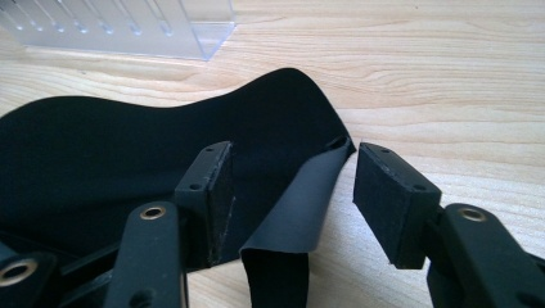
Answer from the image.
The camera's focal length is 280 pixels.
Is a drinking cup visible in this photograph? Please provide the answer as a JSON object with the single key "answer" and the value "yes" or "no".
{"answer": "no"}
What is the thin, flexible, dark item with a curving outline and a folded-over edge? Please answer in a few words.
A piece of black, fabric-like material
distance the spot at (292, 222) and the point at (302, 185)
Use m. Digits only.
0.031
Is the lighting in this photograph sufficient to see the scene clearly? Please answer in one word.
Yes
